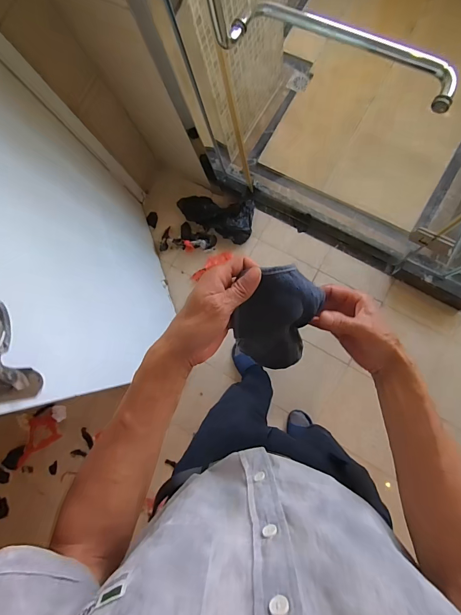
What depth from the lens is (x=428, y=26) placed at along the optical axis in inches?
57.04

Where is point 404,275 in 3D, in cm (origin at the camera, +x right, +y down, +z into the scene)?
(71.6, -13.1, 136.6)

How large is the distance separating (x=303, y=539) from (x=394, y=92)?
1.715 m

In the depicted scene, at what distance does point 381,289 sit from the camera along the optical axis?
1.364 metres

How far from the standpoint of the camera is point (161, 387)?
1.170 feet

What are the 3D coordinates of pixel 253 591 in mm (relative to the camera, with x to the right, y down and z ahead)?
(15, 190, 228)

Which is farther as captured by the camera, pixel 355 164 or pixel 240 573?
pixel 355 164

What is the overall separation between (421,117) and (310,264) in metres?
0.785

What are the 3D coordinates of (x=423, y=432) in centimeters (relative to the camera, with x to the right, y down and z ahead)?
(22.1, 14.3, 38.3)

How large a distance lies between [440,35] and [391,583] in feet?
6.520

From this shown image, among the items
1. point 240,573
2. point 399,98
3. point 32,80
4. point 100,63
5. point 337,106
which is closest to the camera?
point 240,573

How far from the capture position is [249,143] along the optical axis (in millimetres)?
1529

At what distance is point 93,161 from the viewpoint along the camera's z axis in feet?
4.004

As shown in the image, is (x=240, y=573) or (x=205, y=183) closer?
(x=240, y=573)

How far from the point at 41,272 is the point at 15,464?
1.297m

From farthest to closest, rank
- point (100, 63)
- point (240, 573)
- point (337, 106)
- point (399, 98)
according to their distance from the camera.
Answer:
point (337, 106) > point (399, 98) > point (100, 63) > point (240, 573)

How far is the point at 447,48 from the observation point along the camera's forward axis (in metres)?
1.434

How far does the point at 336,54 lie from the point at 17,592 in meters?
2.003

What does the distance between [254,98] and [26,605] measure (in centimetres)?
167.5

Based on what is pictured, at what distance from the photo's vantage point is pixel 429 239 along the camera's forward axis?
1.035 metres

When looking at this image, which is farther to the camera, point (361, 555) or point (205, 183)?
point (205, 183)

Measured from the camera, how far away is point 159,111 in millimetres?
1351

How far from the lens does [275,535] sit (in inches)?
11.05
